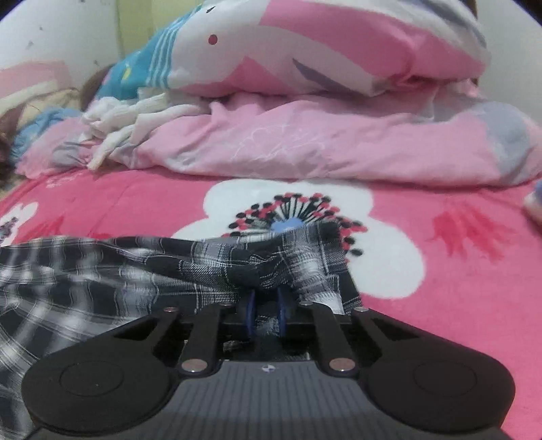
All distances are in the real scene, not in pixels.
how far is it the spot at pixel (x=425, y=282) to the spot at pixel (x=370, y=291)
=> 2.0 inches
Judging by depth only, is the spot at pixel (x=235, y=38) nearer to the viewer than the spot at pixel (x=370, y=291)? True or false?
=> false
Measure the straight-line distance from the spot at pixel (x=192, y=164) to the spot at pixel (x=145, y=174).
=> 4.2 inches
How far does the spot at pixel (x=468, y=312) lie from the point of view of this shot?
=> 5.6 inches
